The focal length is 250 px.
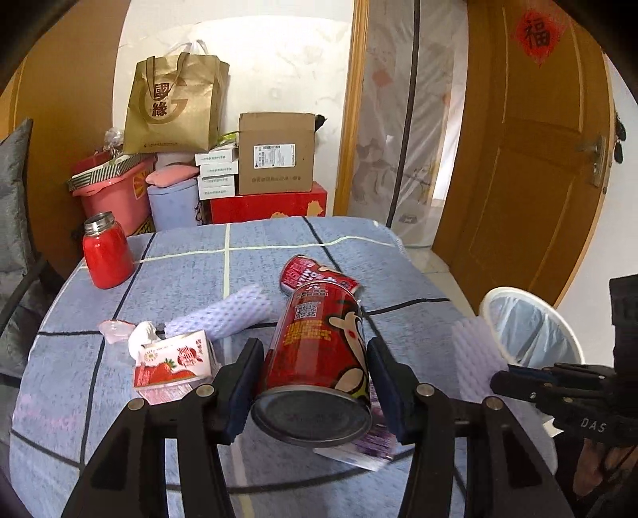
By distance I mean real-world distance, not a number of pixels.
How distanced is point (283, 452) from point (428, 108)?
60.62 inches

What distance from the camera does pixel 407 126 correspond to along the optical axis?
1.086 meters

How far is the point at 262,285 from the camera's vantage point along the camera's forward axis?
31.0cm

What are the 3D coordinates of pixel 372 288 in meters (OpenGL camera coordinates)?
(0.075, -0.013, -0.320)

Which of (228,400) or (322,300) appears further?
(322,300)

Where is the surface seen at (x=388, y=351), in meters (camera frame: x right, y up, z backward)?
(0.032, -0.032, -0.102)

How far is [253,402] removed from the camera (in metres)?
0.088

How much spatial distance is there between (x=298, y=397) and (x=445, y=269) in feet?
5.087

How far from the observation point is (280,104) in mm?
724

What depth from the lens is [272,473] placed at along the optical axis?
0.133 meters

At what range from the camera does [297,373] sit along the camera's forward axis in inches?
3.45

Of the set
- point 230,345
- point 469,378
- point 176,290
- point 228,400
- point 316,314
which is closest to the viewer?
point 228,400

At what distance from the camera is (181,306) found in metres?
0.264

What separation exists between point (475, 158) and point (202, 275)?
143.9 cm

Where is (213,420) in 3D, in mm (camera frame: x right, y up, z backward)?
(-33, -46, -65)

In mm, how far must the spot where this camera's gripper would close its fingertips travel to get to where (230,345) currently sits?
133

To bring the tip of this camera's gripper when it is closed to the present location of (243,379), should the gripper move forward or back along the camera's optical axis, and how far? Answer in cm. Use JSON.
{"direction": "back", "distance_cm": 4.5}

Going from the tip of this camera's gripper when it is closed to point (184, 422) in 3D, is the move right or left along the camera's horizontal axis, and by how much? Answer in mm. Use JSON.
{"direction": "left", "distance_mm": 40}

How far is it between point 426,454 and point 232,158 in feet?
2.534

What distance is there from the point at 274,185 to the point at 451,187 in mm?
1166

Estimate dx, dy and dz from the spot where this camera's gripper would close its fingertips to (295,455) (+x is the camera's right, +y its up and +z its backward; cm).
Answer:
(-1.5, -9.6, -1.7)

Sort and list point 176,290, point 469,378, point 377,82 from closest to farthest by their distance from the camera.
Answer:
point 469,378 → point 176,290 → point 377,82

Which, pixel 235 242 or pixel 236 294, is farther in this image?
pixel 235 242

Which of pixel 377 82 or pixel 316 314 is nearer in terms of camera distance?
pixel 316 314

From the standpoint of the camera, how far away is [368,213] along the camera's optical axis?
4.531 ft

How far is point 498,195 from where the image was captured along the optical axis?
888mm

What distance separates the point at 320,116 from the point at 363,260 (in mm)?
576
